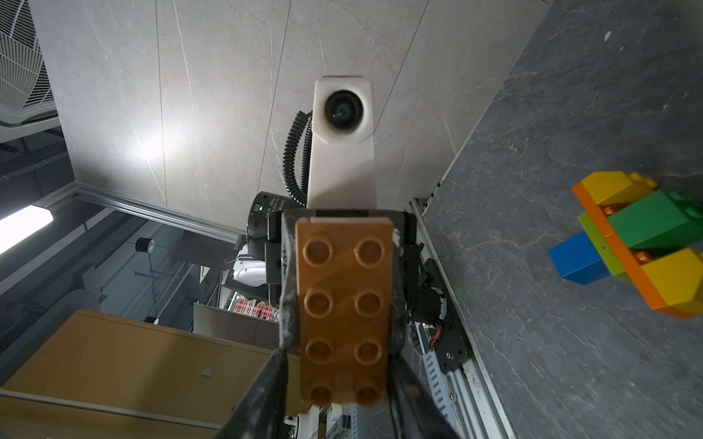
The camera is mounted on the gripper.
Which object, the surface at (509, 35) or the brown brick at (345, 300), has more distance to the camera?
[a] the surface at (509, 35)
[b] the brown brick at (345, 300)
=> [a]
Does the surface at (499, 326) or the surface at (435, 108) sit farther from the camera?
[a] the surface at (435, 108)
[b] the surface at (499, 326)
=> [a]
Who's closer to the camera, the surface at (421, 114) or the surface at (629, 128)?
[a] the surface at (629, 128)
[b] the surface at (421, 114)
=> [a]
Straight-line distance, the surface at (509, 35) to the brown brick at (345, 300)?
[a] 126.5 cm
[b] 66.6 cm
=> [b]
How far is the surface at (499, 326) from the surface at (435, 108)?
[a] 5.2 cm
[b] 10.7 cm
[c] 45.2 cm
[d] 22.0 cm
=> [c]
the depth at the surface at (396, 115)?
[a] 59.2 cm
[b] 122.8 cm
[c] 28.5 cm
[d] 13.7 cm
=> [a]
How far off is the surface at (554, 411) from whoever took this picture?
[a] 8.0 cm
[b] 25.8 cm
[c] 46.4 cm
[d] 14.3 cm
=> [b]
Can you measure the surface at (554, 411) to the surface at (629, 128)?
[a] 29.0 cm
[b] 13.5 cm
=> [a]
